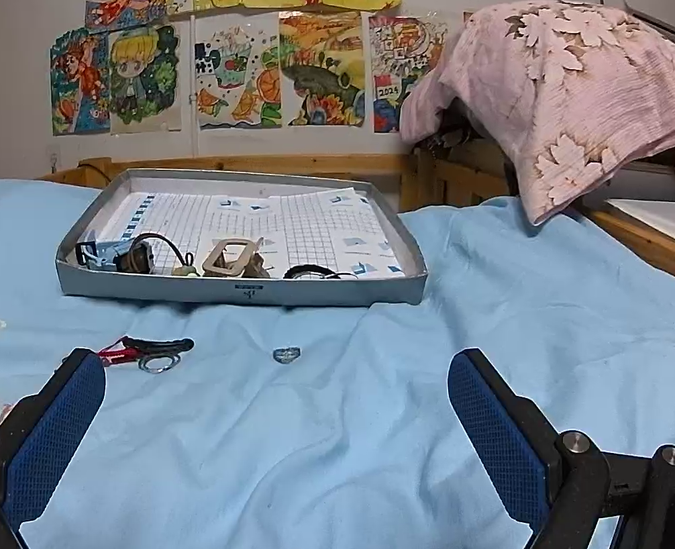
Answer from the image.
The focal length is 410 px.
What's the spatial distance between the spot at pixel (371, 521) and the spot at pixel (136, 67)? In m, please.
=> It comes to 1.35 m.
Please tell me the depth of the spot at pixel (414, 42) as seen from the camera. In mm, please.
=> Close to 1105 mm.
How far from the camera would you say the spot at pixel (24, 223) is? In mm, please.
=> Looks like 364 mm.
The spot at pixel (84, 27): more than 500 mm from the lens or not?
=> yep
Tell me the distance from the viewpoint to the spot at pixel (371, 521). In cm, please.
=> About 16 cm from the camera.
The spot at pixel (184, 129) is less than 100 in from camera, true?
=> yep
